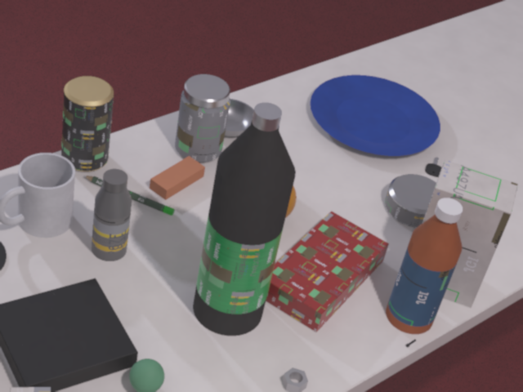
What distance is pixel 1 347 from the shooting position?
47.20 inches

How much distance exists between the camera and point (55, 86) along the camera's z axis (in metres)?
2.597

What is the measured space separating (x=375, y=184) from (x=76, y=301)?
51.2 cm

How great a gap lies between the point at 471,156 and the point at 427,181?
0.157 m

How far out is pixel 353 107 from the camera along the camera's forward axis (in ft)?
5.485

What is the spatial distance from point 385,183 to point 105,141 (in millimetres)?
418

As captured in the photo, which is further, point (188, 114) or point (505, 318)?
point (505, 318)

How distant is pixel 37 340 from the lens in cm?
118.5

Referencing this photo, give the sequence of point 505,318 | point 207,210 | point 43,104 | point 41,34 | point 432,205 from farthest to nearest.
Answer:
point 41,34, point 43,104, point 505,318, point 207,210, point 432,205

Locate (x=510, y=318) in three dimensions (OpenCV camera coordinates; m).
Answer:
(0.533, 0.264, 2.232)

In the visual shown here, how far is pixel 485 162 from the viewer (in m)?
1.623

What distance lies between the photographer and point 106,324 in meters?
1.219

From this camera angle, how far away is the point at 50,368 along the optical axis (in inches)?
45.58

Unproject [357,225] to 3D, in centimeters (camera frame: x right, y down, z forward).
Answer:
(13.0, 4.0, 140.9)

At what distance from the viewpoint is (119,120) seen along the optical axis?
2534 mm

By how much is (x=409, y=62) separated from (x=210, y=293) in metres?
0.741
